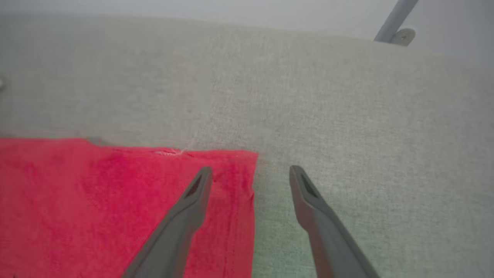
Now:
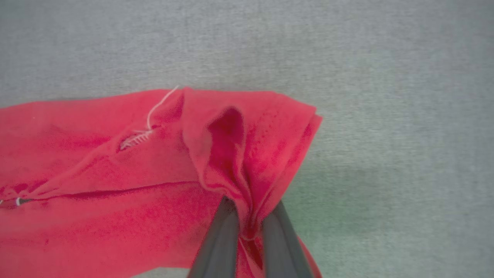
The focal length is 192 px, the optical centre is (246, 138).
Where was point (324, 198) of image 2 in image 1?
out of view
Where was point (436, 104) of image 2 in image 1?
out of view
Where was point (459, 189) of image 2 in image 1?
out of view
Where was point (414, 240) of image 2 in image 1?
out of view
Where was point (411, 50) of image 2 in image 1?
out of view
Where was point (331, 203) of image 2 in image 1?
out of view
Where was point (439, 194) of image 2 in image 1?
out of view
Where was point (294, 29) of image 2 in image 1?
[412, 252]
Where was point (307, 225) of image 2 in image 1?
out of view
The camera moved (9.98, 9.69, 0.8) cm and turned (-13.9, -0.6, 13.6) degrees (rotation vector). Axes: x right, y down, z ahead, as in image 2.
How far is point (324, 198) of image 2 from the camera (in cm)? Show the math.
Same point in image 1: out of view, so can't triangulate
Estimated depth ≈ 12.5 cm
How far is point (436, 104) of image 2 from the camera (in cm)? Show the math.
Same point in image 1: out of view, so can't triangulate
Estimated depth ≈ 12.5 cm
